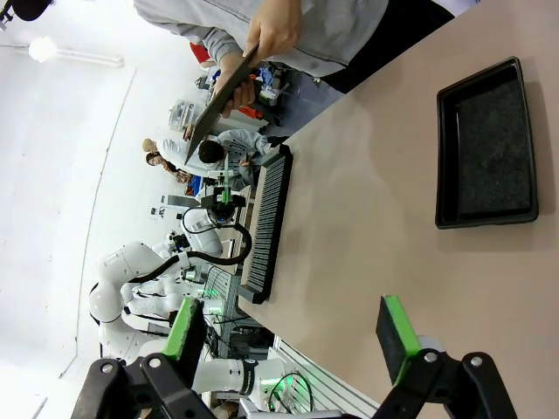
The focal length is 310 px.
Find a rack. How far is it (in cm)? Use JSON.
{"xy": [266, 223], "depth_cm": 97.3}
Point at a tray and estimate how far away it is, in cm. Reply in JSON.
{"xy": [485, 144], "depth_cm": 30.9}
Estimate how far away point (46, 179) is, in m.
4.297
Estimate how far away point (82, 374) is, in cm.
382.5
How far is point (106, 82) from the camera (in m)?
4.868
